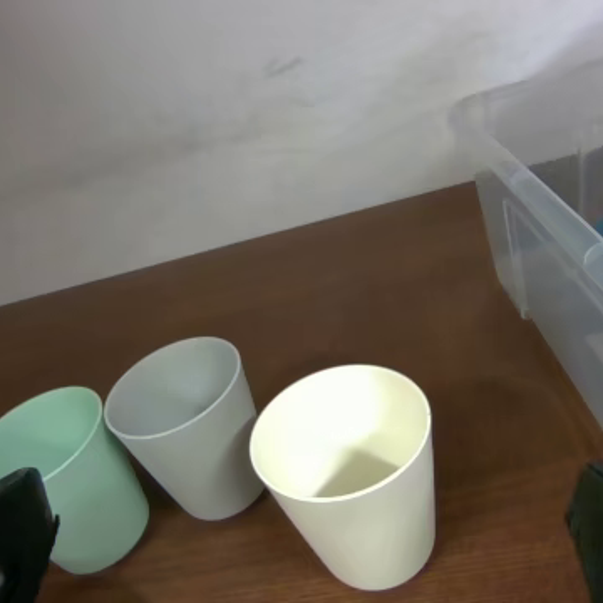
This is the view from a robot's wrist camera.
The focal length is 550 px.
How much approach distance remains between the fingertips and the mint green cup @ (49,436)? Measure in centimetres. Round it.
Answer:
18
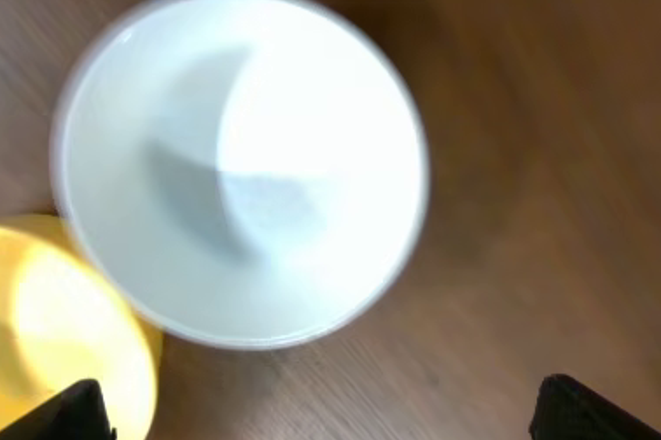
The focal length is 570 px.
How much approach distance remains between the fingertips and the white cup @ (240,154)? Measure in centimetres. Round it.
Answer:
14
